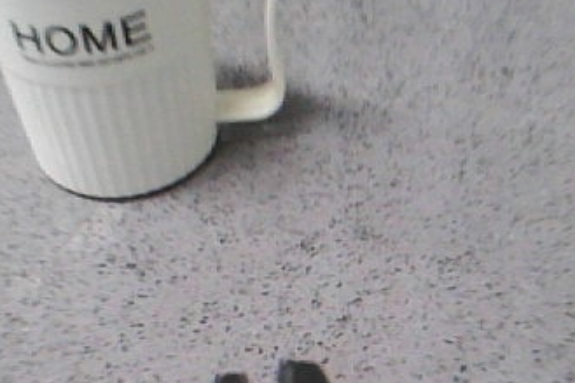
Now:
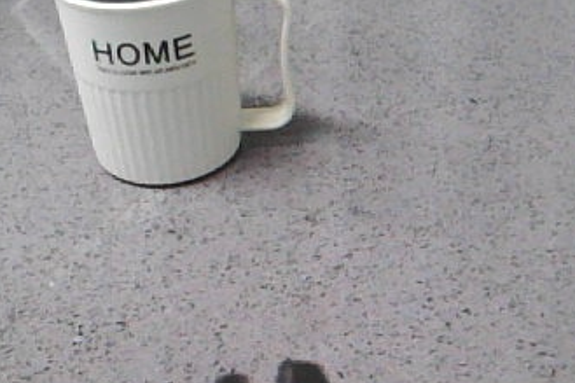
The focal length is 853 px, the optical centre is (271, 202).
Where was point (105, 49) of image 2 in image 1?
[31, 35]
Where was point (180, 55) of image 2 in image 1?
[132, 39]
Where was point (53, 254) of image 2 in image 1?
out of view
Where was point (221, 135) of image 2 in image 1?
[191, 133]
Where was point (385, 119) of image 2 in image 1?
[397, 99]
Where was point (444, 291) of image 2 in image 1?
[483, 356]
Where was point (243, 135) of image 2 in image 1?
[221, 127]
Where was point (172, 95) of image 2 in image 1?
[123, 90]
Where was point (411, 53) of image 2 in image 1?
[426, 3]
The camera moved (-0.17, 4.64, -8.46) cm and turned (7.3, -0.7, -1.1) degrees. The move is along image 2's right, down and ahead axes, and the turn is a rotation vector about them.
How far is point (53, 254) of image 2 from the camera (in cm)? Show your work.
Same point in image 1: out of view, so can't triangulate
Estimated depth ≈ 37.2 cm
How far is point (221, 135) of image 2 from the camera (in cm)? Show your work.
Same point in image 1: (191, 133)
Lens distortion: small
With the camera's turn undone = (191, 133) rotated by (-7.3, 0.7, 1.1) degrees = (202, 240)
Shift in y = 240 - 135 = 105 px
Pixels from centre = 240 - 202 = 38 px
Depth = (focal length · move down - pixels from centre · move ahead) / shift = (853 · 4.64 - 38 · (-8.46)) / 105 = (3957.92 - (-321.48)) / 105 = 4279.4 / 105 = 40.8 cm
